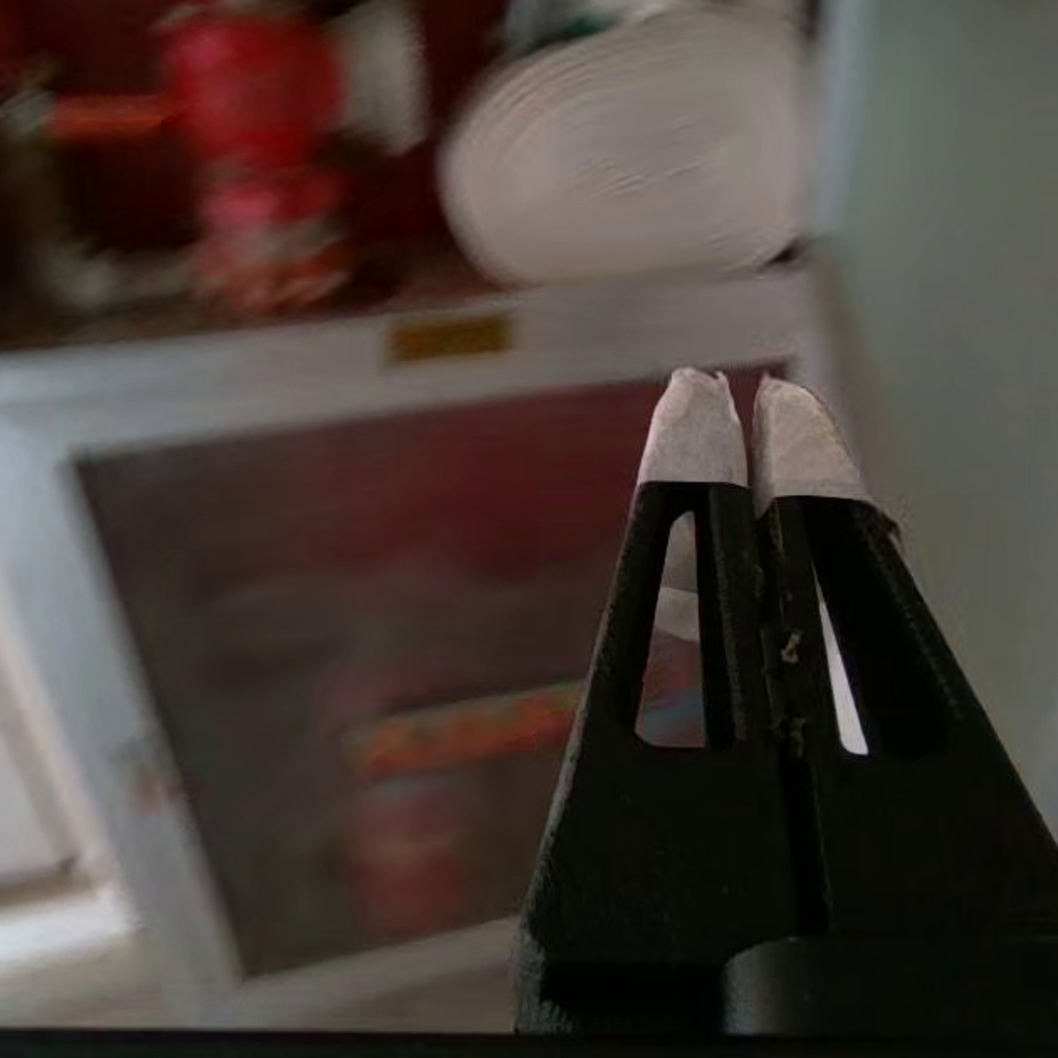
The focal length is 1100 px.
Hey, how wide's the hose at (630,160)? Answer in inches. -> 7.1 in
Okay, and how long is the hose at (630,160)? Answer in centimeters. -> 26.3 cm
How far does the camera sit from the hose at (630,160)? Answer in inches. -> 31.4 in
